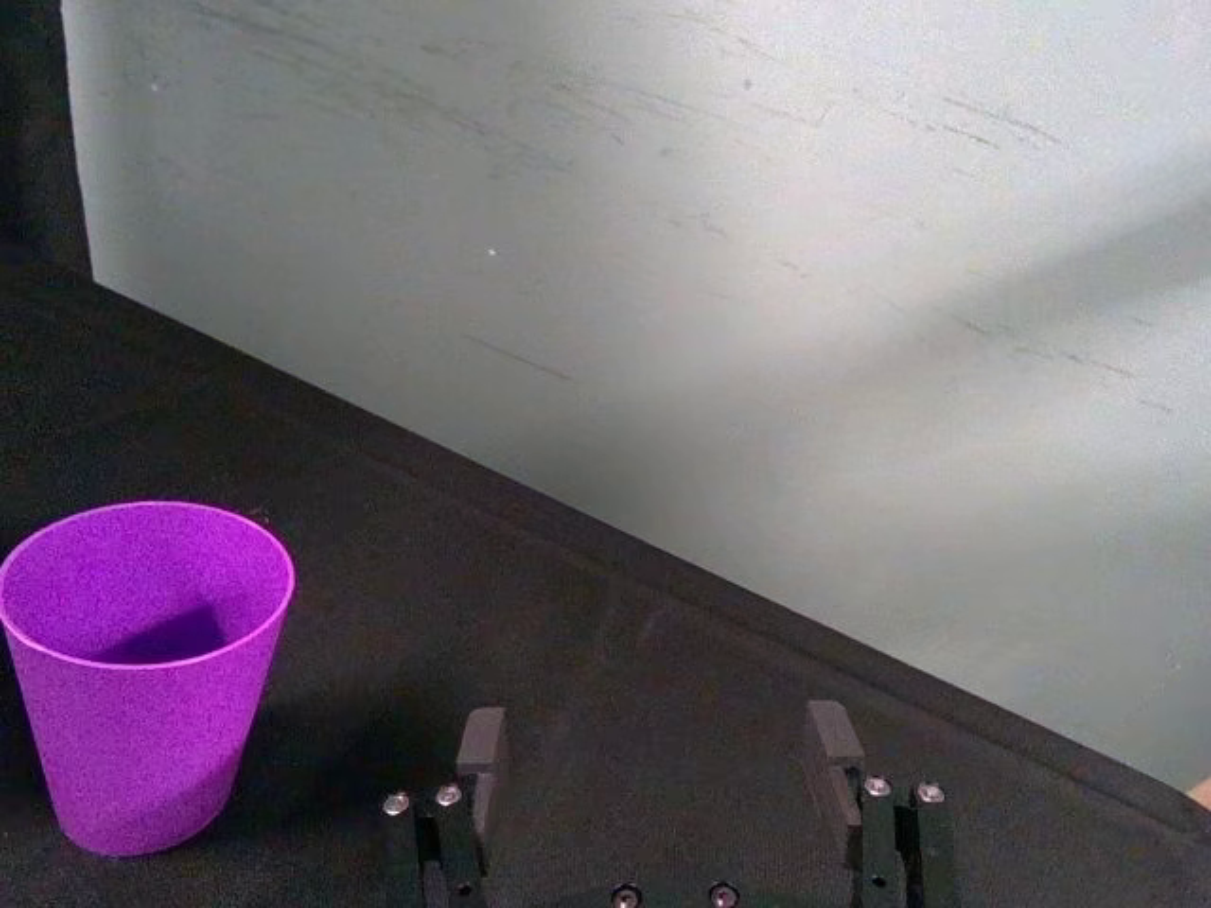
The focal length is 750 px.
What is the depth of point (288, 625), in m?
0.300
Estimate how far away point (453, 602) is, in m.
0.335
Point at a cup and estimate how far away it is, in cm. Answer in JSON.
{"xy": [144, 606], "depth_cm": 21.2}
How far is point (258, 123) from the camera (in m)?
0.739
